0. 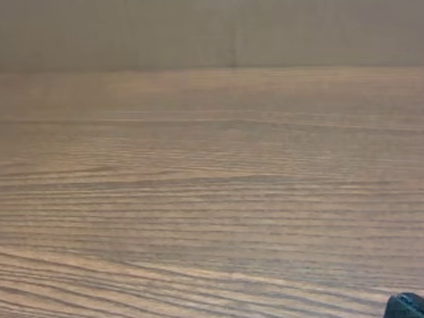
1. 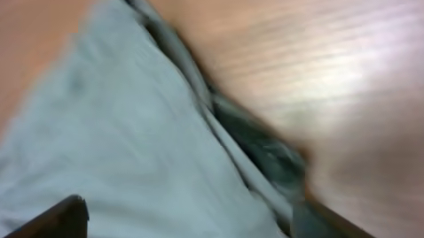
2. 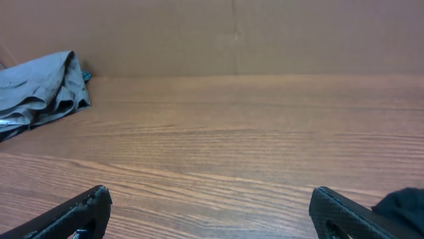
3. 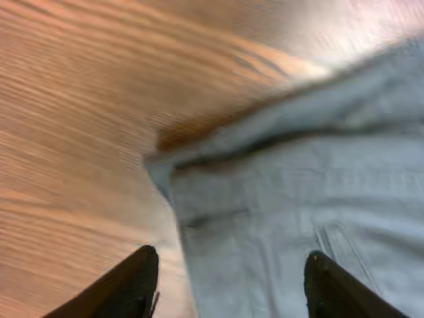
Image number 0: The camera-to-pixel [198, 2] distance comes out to 57.8 centimeters.
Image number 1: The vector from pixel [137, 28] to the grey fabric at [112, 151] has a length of 13.5 centimeters.
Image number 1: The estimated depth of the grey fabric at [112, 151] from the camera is 31.0 centimeters.
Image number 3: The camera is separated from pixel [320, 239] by 21.5 centimeters.
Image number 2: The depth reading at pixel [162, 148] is 38.8 centimeters.
